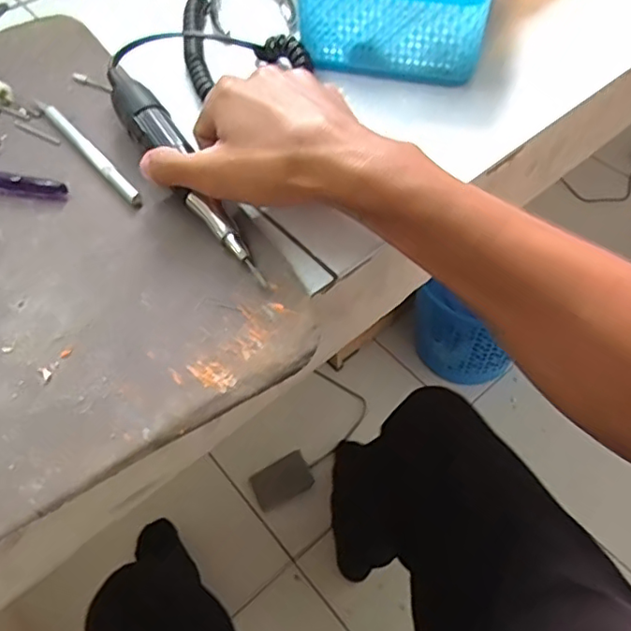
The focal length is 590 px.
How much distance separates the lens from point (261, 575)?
36.99 inches

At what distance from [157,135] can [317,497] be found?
2.589ft

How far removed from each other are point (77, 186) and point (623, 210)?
134.2cm

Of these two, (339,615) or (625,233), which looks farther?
(625,233)

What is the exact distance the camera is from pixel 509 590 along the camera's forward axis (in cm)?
48.8

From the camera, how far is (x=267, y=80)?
0.330 meters

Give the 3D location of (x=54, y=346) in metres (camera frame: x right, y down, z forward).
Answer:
(-0.131, 0.016, 0.299)

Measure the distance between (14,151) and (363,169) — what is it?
0.243 meters

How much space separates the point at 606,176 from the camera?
1.427m

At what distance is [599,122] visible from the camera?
1.404ft

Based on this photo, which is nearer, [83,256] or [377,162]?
[377,162]

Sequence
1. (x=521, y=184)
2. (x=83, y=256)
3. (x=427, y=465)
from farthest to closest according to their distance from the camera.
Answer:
(x=427, y=465)
(x=521, y=184)
(x=83, y=256)

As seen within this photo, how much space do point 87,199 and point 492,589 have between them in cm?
43.5

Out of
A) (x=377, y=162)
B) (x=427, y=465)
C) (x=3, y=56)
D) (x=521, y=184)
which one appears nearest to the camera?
(x=377, y=162)

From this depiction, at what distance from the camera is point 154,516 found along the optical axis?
0.978 m

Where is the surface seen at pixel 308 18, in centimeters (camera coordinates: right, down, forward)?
(-0.5, -20.2, 40.5)

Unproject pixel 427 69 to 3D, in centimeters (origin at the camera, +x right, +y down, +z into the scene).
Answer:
(7.7, -16.9, 40.9)

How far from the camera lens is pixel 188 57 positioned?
43.0cm

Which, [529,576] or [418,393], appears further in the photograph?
[418,393]

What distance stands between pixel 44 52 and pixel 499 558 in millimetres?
547

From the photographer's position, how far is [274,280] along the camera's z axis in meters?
0.318

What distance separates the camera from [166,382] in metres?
0.287

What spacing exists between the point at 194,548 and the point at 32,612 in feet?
0.789
